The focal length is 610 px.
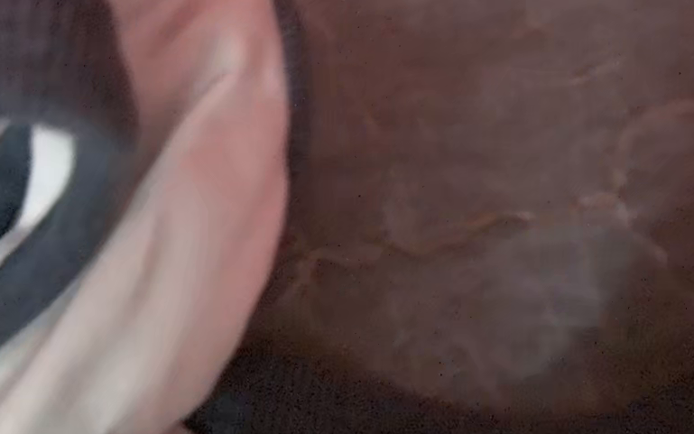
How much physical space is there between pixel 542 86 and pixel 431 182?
2.5 cm

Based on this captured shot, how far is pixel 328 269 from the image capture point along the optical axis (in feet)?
0.358

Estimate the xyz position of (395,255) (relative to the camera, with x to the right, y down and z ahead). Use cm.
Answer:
(0.7, 0.6, 11.0)

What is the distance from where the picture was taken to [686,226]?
0.371 feet

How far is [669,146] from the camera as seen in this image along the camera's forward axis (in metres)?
0.113

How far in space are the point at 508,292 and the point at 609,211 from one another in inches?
0.84

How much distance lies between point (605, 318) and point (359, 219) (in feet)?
0.138

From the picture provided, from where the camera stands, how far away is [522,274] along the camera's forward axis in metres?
0.111

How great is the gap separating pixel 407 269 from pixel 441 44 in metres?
0.038

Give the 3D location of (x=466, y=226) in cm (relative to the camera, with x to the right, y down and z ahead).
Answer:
(1.9, 0.1, 11.1)

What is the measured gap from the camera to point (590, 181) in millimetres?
112

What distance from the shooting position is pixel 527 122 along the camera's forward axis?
112mm

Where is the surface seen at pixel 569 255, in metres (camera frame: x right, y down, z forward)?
(0.036, 0.005, 0.112)

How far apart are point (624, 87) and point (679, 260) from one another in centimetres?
2.8

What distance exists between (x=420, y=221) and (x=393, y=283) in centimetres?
1.1

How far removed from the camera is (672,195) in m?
0.113

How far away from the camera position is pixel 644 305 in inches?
4.41

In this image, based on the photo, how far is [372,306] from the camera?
10.9 cm
